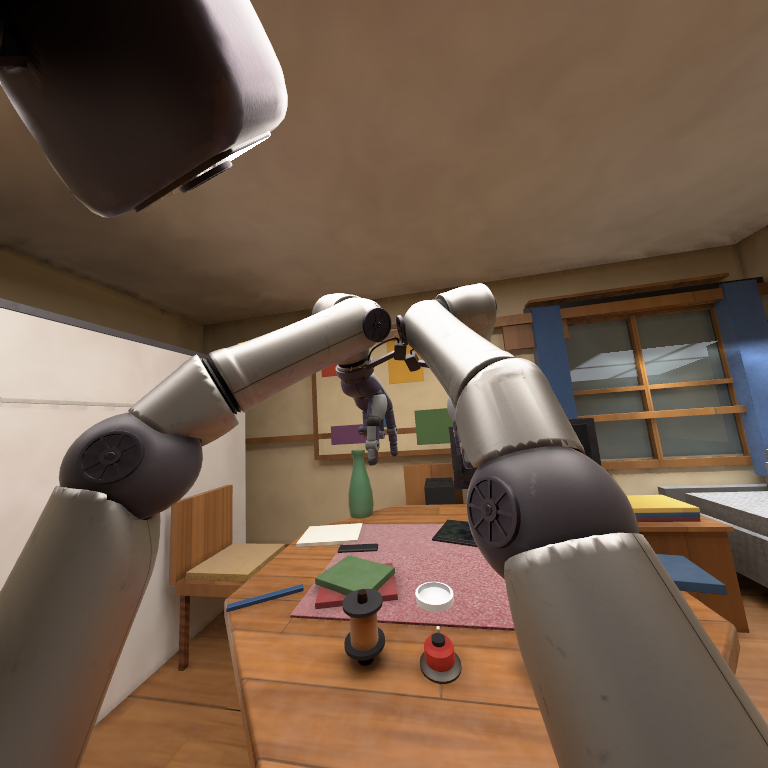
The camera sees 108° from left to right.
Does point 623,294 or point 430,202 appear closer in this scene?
point 430,202

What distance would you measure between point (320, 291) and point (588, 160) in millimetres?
2323

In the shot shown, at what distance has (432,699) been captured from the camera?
56.9 centimetres

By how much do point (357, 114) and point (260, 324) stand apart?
8.738 ft

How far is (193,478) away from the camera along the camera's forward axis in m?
0.260

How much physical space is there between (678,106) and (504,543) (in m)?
2.329

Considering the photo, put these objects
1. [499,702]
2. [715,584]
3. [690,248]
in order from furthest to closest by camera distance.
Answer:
[690,248] → [715,584] → [499,702]

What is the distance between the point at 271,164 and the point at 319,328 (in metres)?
1.715

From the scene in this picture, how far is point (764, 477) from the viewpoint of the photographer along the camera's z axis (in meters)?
2.368

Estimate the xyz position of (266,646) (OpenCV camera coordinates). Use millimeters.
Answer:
(-313, 700, 740)

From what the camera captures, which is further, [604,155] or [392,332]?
[392,332]

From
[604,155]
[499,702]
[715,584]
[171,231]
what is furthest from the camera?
[171,231]

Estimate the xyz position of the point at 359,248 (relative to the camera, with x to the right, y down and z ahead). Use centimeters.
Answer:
(-20.1, -111.3, 228.0)

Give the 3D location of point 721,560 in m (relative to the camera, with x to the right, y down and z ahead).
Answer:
(2.029, 1.061, 1.668)

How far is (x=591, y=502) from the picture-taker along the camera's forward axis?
14.5 centimetres

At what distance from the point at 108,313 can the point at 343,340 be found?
341.2cm

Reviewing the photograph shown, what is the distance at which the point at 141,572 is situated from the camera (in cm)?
22.0

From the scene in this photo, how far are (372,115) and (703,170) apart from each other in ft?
6.943

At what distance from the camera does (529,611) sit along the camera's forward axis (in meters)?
0.137

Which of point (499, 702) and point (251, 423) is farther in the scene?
point (251, 423)

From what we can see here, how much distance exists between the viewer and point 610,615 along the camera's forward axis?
0.389ft

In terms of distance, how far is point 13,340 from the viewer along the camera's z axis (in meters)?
1.202

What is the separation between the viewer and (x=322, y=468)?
3.108 metres
